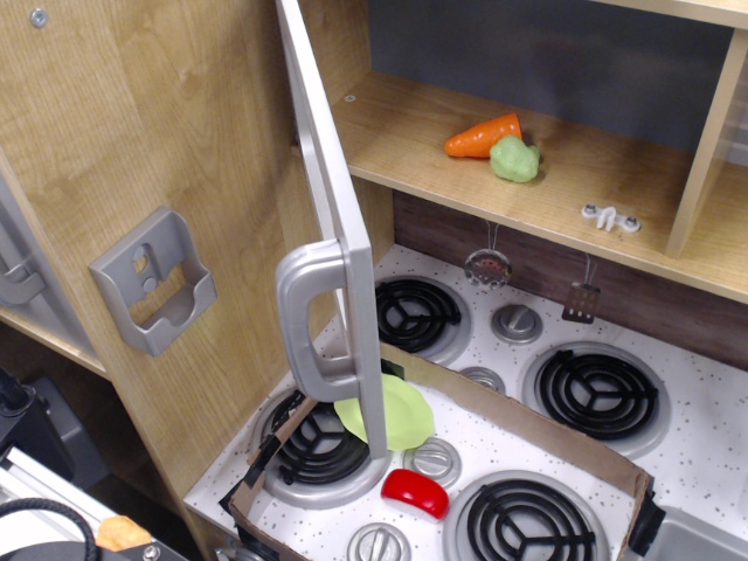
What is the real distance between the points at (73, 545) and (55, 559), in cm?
0.8
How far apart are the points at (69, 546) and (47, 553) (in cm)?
0.9
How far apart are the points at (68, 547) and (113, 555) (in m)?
0.020
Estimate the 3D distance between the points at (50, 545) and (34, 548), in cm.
0.6
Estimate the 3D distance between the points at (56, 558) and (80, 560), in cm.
1.0
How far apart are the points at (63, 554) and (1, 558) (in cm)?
2.5
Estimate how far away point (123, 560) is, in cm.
27.6
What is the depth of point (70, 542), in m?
0.282
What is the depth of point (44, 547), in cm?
28.2
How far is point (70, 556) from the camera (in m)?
0.278
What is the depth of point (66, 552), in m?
0.280
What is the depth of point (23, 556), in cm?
27.9
